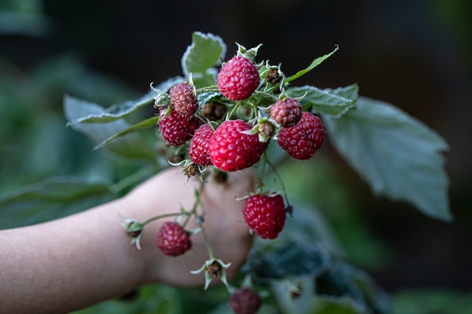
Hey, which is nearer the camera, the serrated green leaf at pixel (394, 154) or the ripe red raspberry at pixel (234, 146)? The ripe red raspberry
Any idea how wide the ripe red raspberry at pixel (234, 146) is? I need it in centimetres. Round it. Around 2 cm
